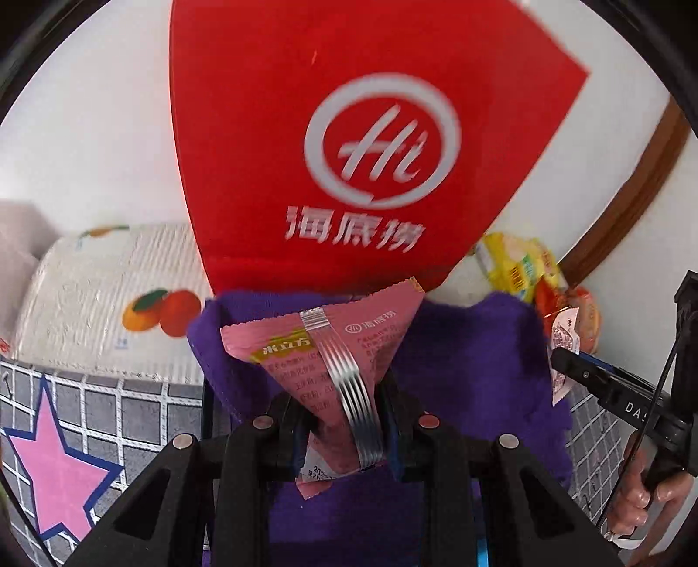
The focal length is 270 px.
The offset in depth of the purple cloth located at (470,361) relative to the red paper bag located at (349,131) is 12.8 cm.
The offset in depth of the spot at (156,285) relative to the spot at (166,399) is 5.2 cm.
The offset in depth of the spot at (348,157) relative to the pink snack packet located at (330,370) is 4.2 cm.
The offset in depth of the spot at (166,203) relative to the spot at (169,362) is 5.7 cm.
The offset in depth of the spot at (322,289) relative to the spot at (533,134) is 11.9 cm.
A string stretched from the red paper bag located at (349,131) to the purple cloth located at (470,361) would measure 22.8 cm.
